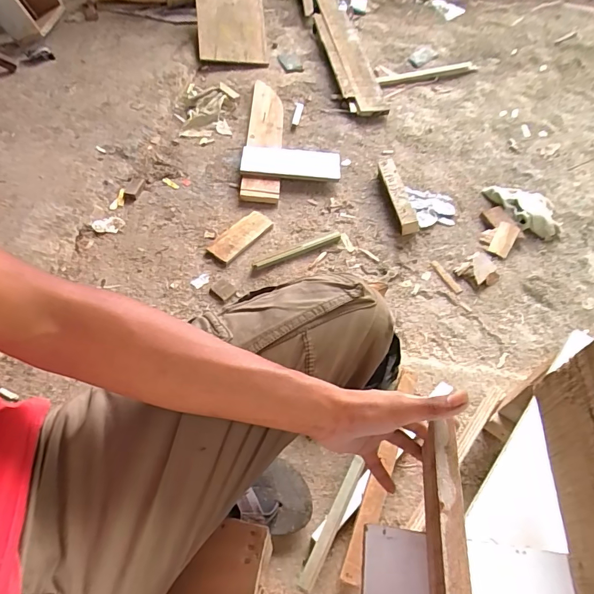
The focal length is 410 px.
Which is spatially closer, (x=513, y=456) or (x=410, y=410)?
(x=410, y=410)

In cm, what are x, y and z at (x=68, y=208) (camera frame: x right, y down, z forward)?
(-53.0, -20.6, 94.8)

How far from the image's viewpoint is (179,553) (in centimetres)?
35.3

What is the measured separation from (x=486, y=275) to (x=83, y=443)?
876 millimetres

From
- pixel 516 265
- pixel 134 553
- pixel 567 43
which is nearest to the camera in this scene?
pixel 134 553

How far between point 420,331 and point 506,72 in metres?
1.23

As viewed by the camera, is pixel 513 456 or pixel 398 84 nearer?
pixel 513 456

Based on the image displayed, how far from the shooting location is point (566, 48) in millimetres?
1671

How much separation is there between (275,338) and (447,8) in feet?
6.80

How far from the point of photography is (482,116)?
1345 millimetres

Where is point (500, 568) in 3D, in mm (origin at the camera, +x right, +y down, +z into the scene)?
(195, 260, 393)

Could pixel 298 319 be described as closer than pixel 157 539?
No

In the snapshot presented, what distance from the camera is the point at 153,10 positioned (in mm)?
1570

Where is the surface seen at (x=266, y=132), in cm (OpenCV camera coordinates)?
(-8.8, -48.2, 119.8)

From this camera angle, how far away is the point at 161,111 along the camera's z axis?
1215mm

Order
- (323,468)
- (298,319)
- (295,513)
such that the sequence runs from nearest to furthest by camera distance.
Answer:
1. (298,319)
2. (295,513)
3. (323,468)

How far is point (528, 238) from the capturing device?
102.8 cm

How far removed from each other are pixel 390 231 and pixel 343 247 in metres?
0.14

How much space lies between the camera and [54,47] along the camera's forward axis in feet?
4.45

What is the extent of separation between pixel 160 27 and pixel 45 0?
0.42m

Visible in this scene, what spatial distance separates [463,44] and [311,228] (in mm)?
1189

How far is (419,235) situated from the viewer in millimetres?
1019

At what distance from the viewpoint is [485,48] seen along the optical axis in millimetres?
1615
